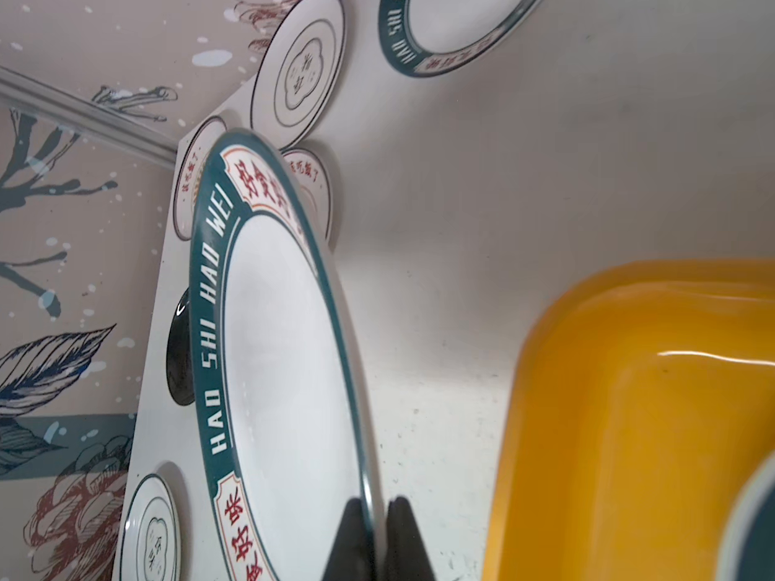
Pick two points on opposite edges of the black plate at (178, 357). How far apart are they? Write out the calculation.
Physical size ~ 12.9 cm
Edges: (175, 308), (181, 405)
Size in the image = sqrt((181 - 175)**2 + (405 - 308)**2) = 97 px
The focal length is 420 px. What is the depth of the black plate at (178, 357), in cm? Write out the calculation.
Depth = focal length * physical size / size in the image = 420 * 12.9 / 97 = 55.9 cm
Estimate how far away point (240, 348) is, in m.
0.191
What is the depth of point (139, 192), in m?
0.776
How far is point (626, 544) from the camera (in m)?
0.192
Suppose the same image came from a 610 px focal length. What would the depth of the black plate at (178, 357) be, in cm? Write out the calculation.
Depth = focal length * physical size / size in the image = 610 * 12.9 / 97 = 81.1 cm
